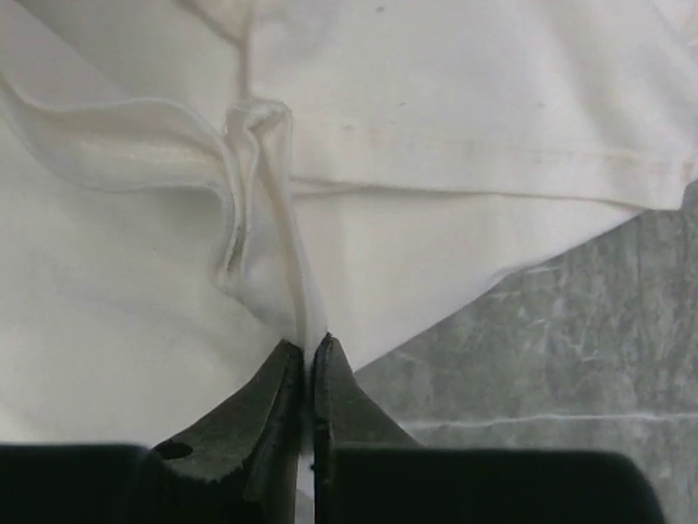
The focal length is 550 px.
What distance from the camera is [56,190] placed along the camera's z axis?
0.507 ft

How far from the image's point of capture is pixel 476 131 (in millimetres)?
218

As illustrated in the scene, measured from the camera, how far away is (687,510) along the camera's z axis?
32.3 centimetres

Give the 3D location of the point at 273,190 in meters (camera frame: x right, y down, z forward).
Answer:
(-0.017, -0.016, 0.127)

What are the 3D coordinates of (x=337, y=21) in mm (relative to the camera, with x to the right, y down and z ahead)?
(-4, -83, 192)

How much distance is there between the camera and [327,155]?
19.7cm

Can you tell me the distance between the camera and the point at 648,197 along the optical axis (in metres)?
0.228

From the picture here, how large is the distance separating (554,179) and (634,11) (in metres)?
0.070

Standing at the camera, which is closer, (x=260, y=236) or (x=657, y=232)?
(x=260, y=236)

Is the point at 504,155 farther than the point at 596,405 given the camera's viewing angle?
No

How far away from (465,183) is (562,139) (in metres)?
0.044

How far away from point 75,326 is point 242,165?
3.34 inches

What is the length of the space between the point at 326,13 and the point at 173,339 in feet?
0.395

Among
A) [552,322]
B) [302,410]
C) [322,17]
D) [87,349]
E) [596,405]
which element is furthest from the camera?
[596,405]

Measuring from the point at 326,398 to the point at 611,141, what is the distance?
0.179 meters

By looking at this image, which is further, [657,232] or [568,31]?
[657,232]

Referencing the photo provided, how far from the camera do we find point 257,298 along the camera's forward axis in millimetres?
134

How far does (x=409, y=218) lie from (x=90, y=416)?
0.136 metres

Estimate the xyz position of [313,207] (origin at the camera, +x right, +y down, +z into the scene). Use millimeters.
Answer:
(-13, -20, 209)

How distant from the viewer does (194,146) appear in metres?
0.125

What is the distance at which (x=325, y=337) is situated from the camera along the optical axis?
0.146 metres

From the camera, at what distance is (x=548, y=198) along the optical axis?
233 mm

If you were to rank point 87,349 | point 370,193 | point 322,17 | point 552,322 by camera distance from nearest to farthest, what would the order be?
1. point 87,349
2. point 322,17
3. point 370,193
4. point 552,322
